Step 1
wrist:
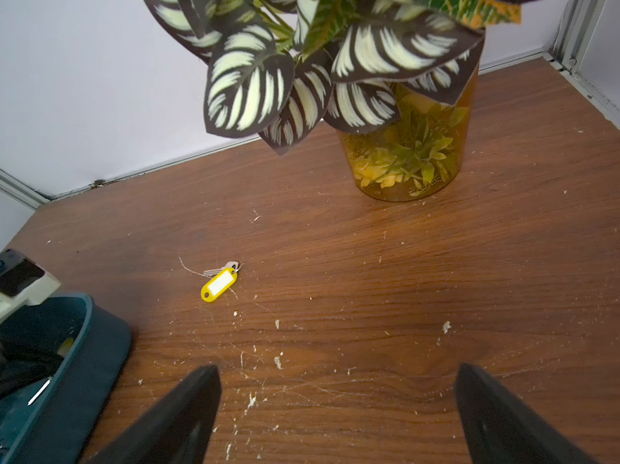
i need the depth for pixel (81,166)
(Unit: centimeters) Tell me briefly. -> Maybe 65.9 cm.
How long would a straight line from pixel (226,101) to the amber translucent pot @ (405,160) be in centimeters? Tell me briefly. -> It comes to 19.2 cm.
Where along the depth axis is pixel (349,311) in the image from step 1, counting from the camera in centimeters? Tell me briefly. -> Looks like 26.1 cm.
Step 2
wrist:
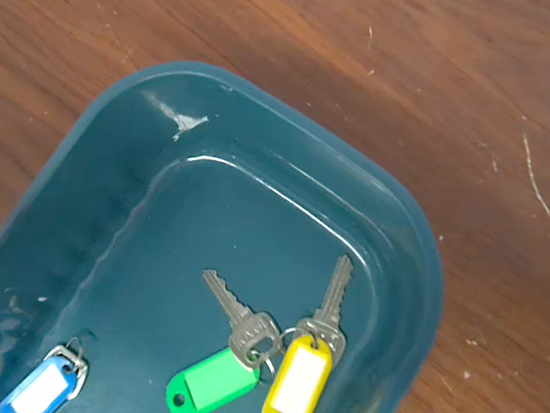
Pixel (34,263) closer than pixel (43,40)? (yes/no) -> Yes
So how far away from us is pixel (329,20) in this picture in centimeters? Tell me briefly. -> I'd estimate 29.9 cm.
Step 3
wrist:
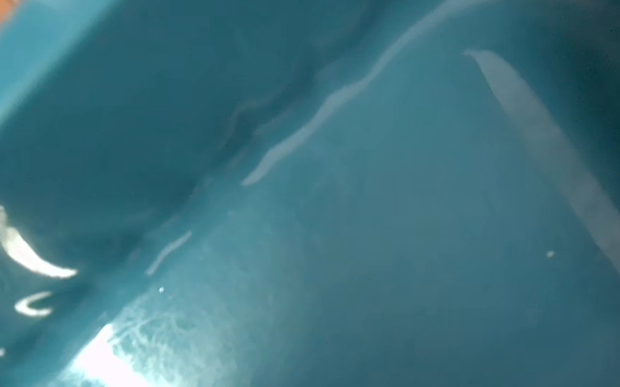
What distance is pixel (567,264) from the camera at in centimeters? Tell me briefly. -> The depth is 11.2 cm.
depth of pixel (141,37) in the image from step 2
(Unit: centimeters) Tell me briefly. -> Maybe 30.8 cm.
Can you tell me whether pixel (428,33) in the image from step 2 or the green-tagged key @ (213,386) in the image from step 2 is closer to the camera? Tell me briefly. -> That would be the green-tagged key @ (213,386) in the image from step 2.
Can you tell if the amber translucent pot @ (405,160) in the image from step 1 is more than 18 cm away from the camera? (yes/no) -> Yes
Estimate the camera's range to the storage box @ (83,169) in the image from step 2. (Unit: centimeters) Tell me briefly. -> Roughly 22.1 cm from the viewpoint.
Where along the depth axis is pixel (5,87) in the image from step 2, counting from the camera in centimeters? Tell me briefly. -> Its depth is about 30.7 cm.
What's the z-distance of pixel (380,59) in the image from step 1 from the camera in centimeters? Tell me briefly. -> Around 10.7 cm.
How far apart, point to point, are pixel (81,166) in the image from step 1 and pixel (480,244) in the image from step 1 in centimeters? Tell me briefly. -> 83.5 cm
